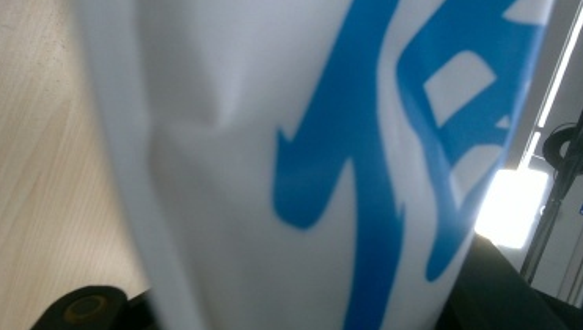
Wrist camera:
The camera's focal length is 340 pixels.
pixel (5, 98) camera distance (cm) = 15.1
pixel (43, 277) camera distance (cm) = 22.6
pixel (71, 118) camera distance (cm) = 20.1
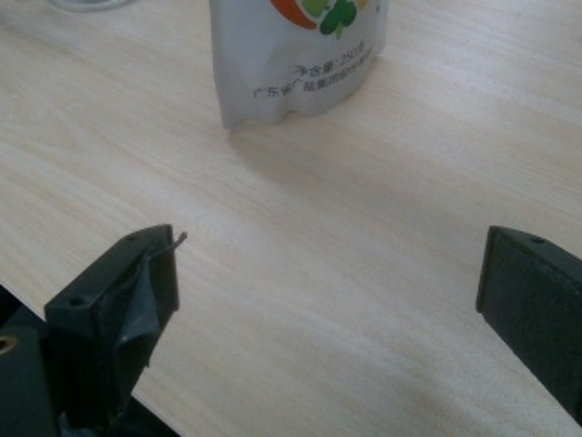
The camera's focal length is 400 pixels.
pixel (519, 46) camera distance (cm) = 20.5
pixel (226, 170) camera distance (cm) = 17.1
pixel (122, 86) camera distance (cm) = 20.8
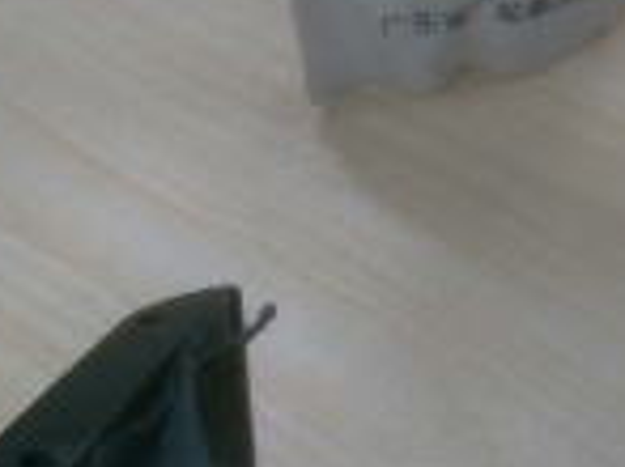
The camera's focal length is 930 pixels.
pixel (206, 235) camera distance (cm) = 17.6
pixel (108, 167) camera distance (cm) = 19.1
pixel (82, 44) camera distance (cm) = 21.5
